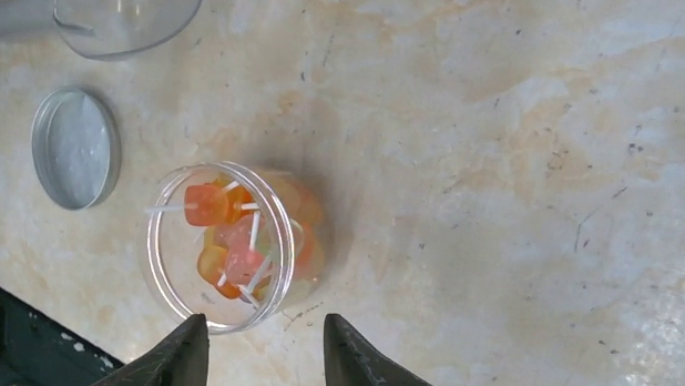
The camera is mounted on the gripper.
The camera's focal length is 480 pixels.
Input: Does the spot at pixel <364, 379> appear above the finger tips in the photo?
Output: no
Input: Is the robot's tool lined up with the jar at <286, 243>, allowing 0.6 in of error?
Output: no
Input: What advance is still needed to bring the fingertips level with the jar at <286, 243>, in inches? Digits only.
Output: 2.4
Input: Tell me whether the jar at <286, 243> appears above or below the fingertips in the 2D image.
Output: above
